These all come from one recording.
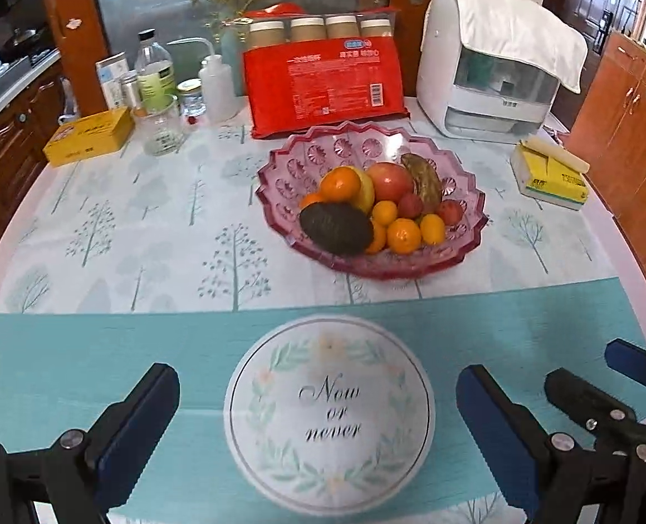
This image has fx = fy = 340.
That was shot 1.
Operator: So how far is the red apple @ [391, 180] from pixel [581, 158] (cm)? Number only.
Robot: 213.7
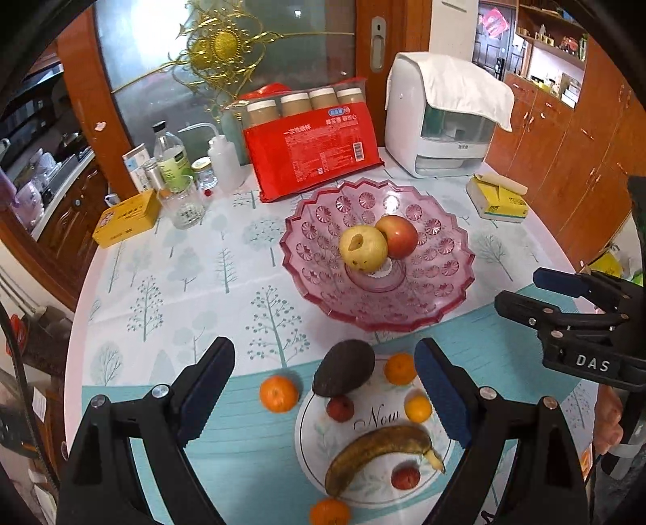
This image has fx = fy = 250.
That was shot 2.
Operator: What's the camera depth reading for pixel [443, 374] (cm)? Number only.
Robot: 8.2
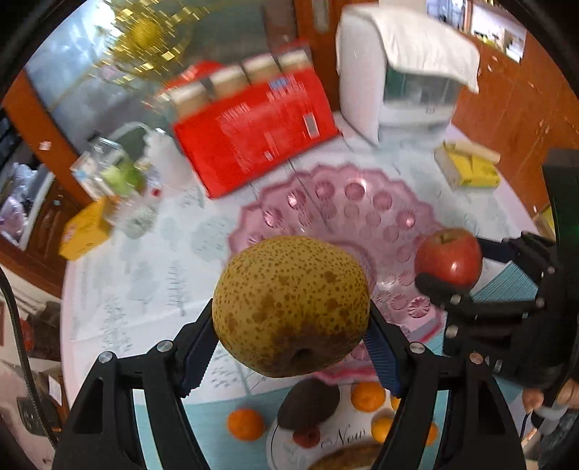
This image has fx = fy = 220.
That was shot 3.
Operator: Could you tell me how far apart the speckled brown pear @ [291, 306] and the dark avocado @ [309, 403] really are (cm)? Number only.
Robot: 18.0
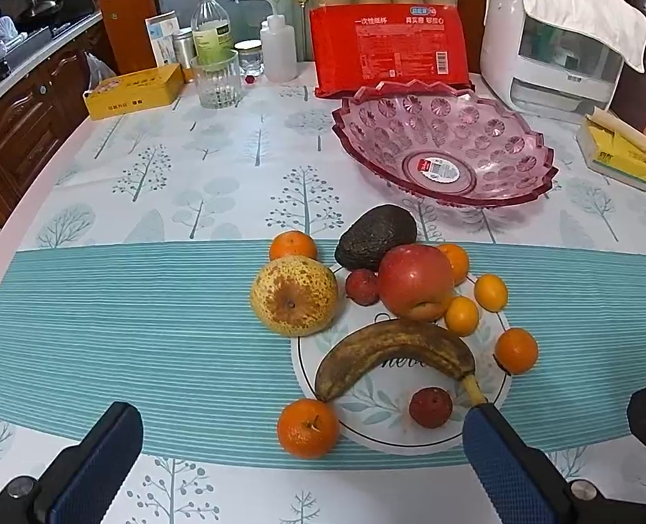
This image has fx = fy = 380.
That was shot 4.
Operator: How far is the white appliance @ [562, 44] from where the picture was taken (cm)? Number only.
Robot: 48.4
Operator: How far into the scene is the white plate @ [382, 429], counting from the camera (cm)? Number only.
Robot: 27.5
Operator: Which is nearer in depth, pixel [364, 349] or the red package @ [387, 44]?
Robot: pixel [364, 349]
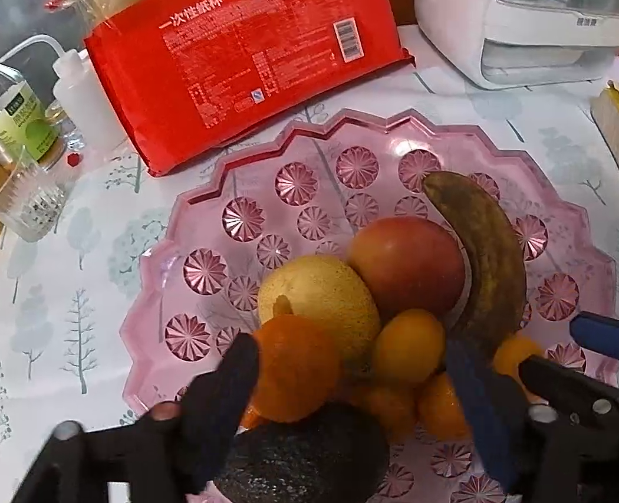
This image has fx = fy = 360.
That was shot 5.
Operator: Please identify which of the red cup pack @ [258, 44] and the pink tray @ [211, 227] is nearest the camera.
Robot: pink tray
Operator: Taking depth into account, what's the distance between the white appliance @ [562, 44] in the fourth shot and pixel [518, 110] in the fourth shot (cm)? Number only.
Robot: 16.1
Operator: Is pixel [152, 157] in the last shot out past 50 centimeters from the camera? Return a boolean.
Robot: false
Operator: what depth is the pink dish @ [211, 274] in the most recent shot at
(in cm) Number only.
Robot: 22.2
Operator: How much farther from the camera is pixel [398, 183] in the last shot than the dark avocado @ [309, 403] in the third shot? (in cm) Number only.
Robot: 5.9
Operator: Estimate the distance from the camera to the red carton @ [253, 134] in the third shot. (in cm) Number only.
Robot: 32.2
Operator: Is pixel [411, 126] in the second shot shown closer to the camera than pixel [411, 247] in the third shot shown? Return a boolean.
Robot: false
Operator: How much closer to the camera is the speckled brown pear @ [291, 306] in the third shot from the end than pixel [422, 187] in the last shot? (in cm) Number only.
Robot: 15.0
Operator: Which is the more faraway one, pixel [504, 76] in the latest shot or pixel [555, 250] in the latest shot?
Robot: pixel [504, 76] in the latest shot
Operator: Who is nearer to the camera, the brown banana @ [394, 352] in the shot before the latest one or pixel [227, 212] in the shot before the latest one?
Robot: brown banana @ [394, 352] in the shot before the latest one
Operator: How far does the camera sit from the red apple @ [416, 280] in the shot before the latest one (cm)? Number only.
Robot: 30.0
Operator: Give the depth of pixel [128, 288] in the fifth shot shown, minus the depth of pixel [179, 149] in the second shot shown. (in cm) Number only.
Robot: -16.0
